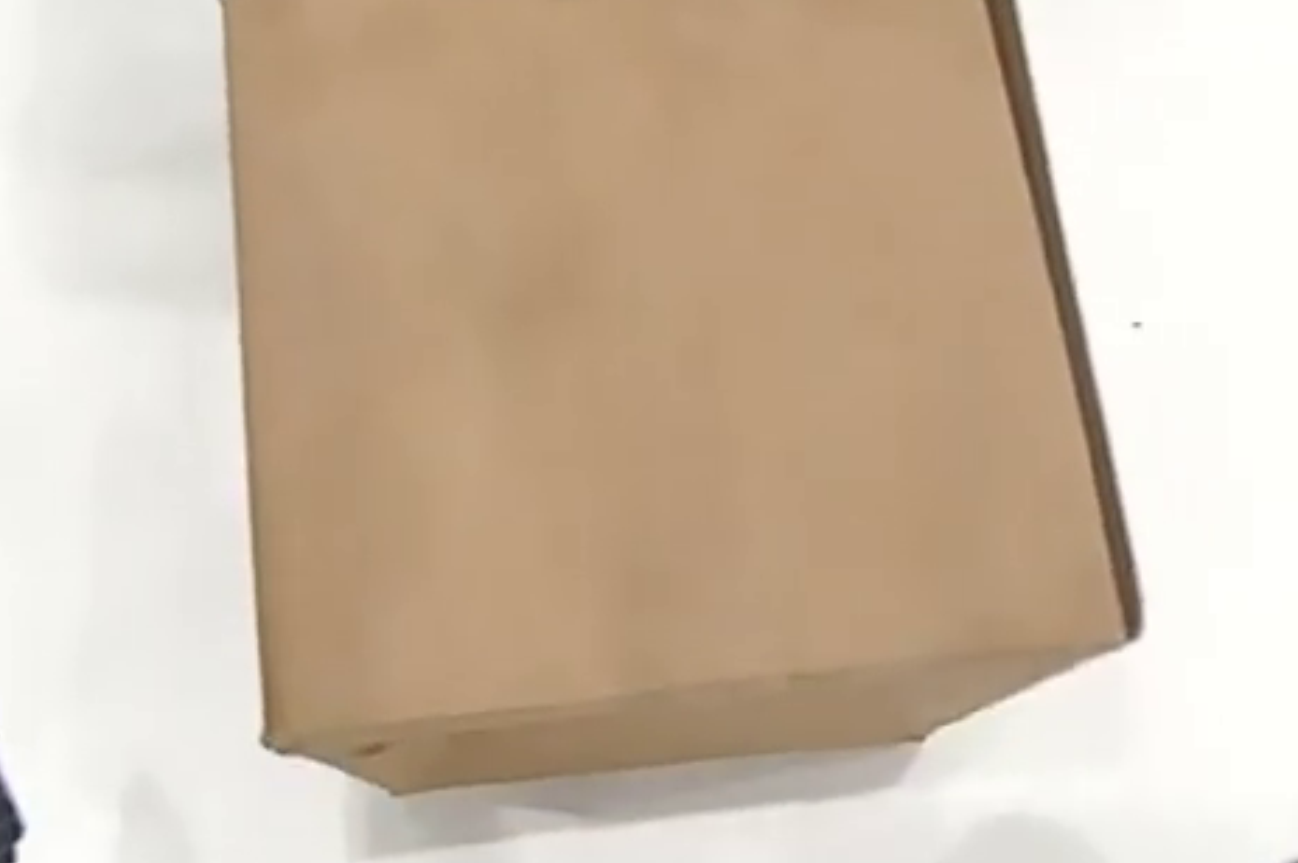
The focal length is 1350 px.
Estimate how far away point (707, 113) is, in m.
0.13
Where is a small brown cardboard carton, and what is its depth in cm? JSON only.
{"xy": [671, 410], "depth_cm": 12.6}
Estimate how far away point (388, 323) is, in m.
0.13
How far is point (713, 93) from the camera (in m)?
0.14
